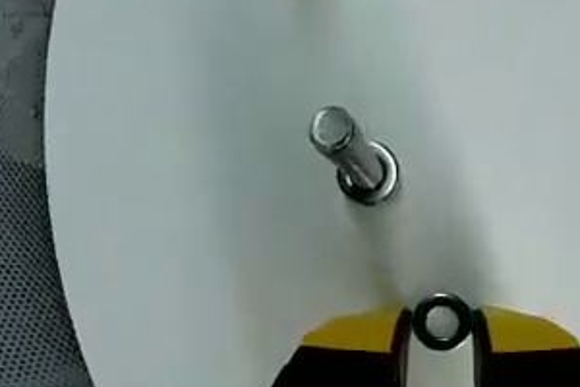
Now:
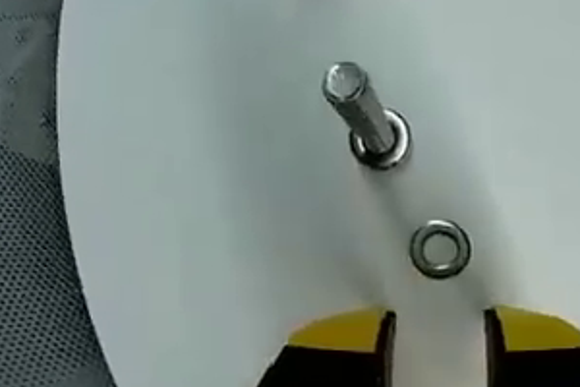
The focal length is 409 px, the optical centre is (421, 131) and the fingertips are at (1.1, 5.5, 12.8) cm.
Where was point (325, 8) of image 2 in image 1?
[318, 29]
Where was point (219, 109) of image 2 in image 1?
[205, 129]
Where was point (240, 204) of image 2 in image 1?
[224, 228]
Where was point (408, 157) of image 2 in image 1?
[398, 190]
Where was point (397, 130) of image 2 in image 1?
[386, 165]
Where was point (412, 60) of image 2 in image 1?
[405, 90]
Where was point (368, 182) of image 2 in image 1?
[355, 216]
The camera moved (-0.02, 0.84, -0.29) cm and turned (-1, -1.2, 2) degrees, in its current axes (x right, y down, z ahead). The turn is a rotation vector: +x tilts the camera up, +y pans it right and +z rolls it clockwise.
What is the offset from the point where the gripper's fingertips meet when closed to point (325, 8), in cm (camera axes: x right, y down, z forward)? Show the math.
Match in image 1: (318, 29)
Lens distortion: too large to triangulate
Depth by eye ≈ 15.5 cm
Right of the camera ≈ -3.8 cm
Down from the camera ≈ -4.9 cm
From the fingertips = (right, down, depth) − fingertips = (-3.8, -4.9, 15.5) − (1.1, 5.5, 12.8) = (-4.9, -10.4, 2.7) cm
If I closed now, would that point be between the fingertips? no
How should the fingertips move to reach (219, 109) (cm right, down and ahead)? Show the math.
Match in image 1: (205, 129)
Lens distortion: too large to triangulate
Depth by eye ≈ 14.6 cm
Right of the camera ≈ -7.9 cm
Down from the camera ≈ -0.9 cm
From the fingertips = (right, down, depth) − fingertips = (-7.9, -0.9, 14.6) − (1.1, 5.5, 12.8) = (-9.0, -6.4, 1.8) cm
If I closed now, would that point be between the fingertips? no
